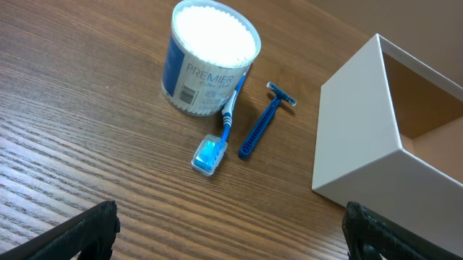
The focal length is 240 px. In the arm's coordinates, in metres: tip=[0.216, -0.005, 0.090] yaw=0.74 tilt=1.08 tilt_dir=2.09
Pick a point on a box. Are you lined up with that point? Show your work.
Box: at (388, 166)
Where the gripper would land if lowered vertically: (178, 246)
Gap right in the picture ~ 0.145 m
Gap up in the picture ~ 0.055 m
Picture right, in the arm's axes = (cos(yaw), sin(yaw)) = (cos(0.74), sin(0.74)) = (0.738, 0.674)
Picture up, in the arm's axes = (-sin(yaw), cos(yaw)) = (-0.674, 0.738)
Move = gap right * picture right + gap up * picture up = 0.145 * (0.738, 0.674) + 0.055 * (-0.674, 0.738) = (0.070, 0.138) m
Goal = tip + move = (0.216, -0.005) + (0.070, 0.138) = (0.286, 0.133) m
Distance to move = sqrt(0.070**2 + 0.138**2) = 0.155 m
Lined up (within 0.02 m)? 0.155 >= 0.02, so no
